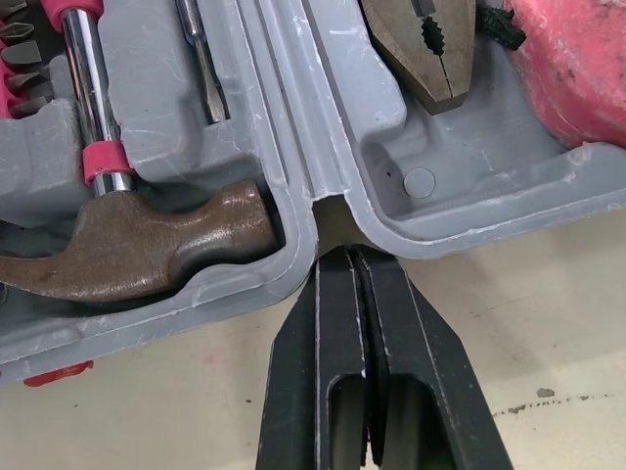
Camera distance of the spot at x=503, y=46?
10 cm
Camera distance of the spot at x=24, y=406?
10 cm
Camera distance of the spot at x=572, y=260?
10 cm
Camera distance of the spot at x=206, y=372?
10 cm
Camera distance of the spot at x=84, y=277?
9 cm
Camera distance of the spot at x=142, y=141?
10 cm
